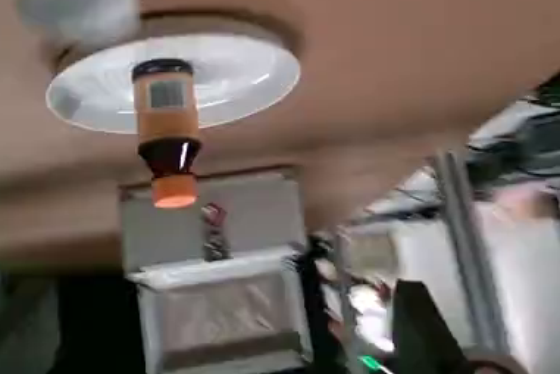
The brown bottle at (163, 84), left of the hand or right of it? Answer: left
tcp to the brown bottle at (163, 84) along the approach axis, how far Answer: approximately 0.246 m
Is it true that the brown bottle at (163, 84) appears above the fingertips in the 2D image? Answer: yes
